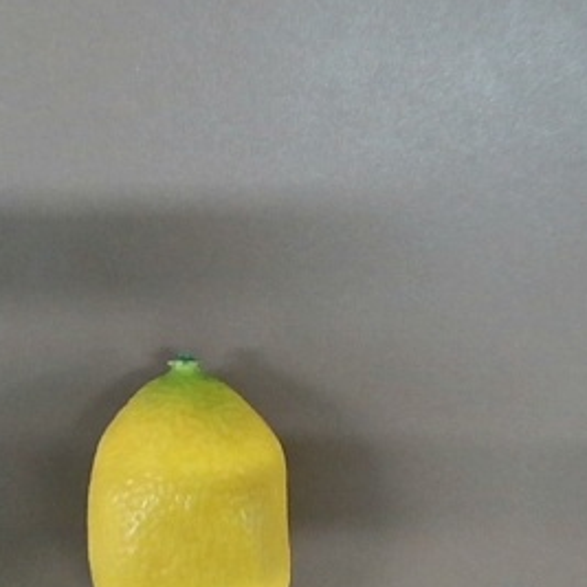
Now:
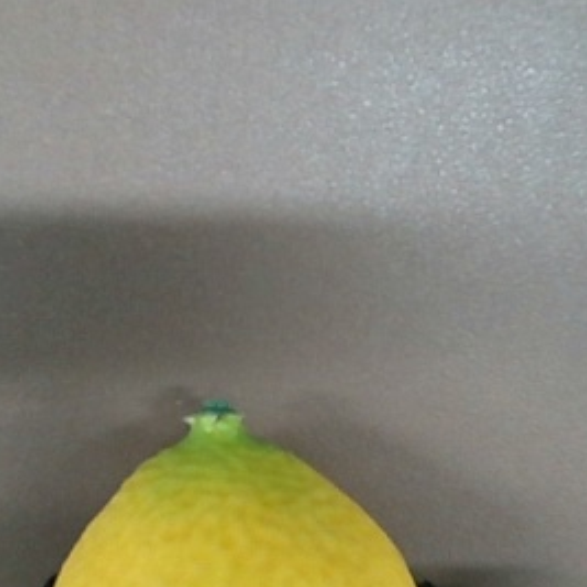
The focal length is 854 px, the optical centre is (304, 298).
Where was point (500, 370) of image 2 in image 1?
[366, 325]
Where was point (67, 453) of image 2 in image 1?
[126, 379]
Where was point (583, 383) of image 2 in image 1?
[414, 331]
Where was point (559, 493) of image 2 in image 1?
[403, 394]
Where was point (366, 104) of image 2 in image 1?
[284, 181]
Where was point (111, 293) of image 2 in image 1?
[147, 289]
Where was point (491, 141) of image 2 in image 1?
[355, 199]
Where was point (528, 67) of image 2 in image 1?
[374, 156]
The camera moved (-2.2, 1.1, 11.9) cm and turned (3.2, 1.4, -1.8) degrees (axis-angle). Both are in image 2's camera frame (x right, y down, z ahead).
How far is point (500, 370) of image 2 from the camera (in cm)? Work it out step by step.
In image 1: (366, 325)
Lens distortion: small
Without the rotation = (366, 325) rotated by (-3.2, -1.4, 1.8) degrees = (344, 374)
Disparity in x = 344 − 500 = -156 px
Pixels from centre = 344 − 304 = 40 px
Depth = (focal length × move right − pixels from centre × move ahead) / disparity = (854 × (-2.2) − 40 × 11.9) / (-156) = (-1878.8 − 476) / (-156) = -2354.8 / (-156) = 15.1 cm
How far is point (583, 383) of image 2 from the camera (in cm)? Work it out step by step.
In image 1: (414, 331)
Lens distortion: small
Without the rotation = (414, 331) rotated by (-3.2, -1.4, 1.8) degrees = (391, 382)
Disparity in x = 391 − 583 = -192 px
Pixels from centre = 391 − 304 = 87 px
Depth = (focal length × move right − pixels from centre × move ahead) / disparity = (854 × (-2.2) − 87 × 11.9) / (-192) = (-1878.8 − 1035.3) / (-192) = -2914.1 / (-192) = 15.2 cm
